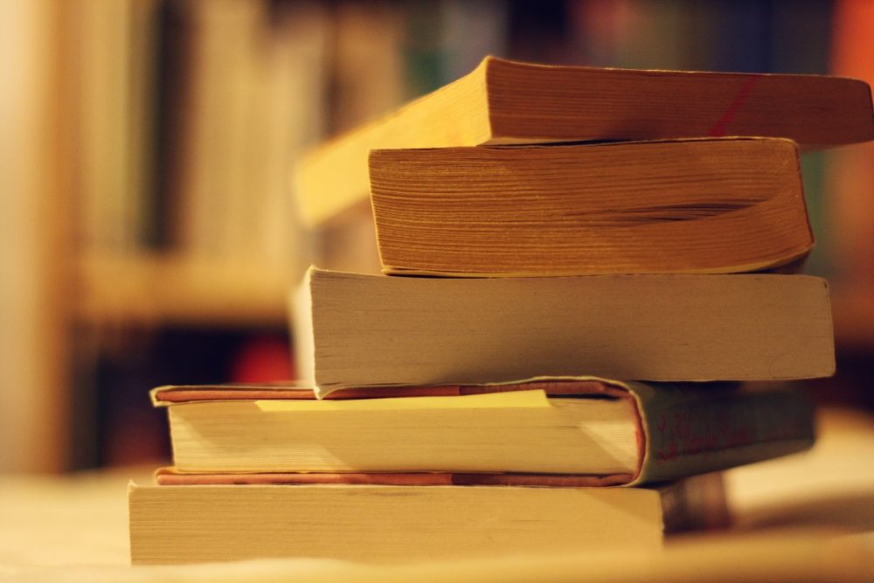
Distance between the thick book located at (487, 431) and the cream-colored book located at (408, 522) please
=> The distance is about 3.3 cm.
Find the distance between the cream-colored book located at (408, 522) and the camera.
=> About 39.0 cm from the camera.
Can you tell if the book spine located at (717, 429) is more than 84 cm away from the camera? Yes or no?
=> no
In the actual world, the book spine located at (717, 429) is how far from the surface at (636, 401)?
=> Close to 5.5 cm.
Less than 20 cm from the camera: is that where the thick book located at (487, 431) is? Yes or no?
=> no
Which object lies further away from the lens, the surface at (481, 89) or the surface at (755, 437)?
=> It would be the surface at (755, 437).
